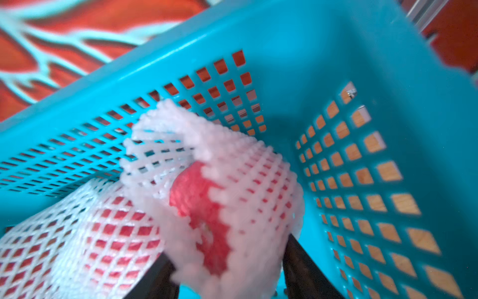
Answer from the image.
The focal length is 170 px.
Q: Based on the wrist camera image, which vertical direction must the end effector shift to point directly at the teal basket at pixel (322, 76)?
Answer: Up
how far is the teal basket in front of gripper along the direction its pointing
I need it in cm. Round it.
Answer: 4cm
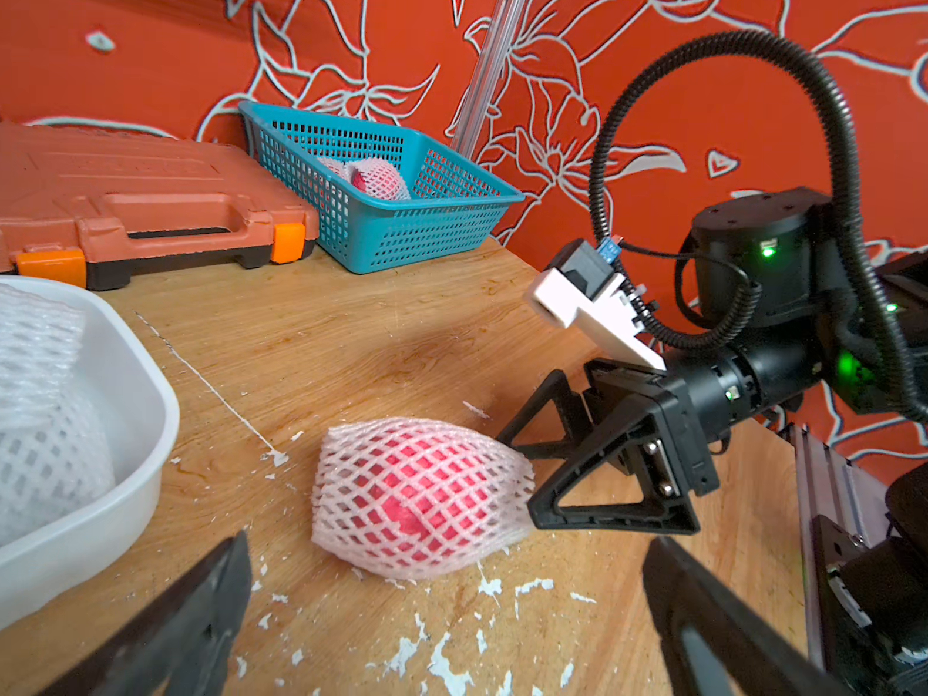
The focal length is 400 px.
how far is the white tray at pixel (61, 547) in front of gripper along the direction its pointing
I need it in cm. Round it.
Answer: 4cm
